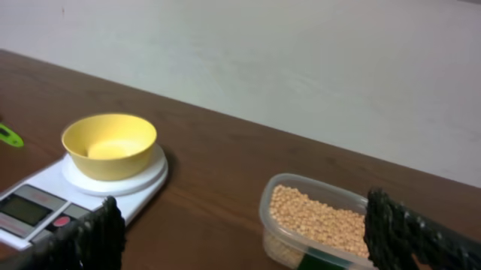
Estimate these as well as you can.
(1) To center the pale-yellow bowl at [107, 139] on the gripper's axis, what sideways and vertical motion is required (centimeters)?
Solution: left: 20.6 centimeters / down: 9.5 centimeters
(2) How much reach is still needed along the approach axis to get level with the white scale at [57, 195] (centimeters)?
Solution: 17.3 centimeters
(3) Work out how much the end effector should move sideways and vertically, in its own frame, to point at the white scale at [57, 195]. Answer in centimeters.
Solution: left: 23.1 centimeters / down: 12.8 centimeters
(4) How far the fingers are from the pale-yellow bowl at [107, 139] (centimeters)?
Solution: 35.2 centimeters
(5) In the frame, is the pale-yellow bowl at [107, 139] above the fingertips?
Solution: yes
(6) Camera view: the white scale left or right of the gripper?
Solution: left
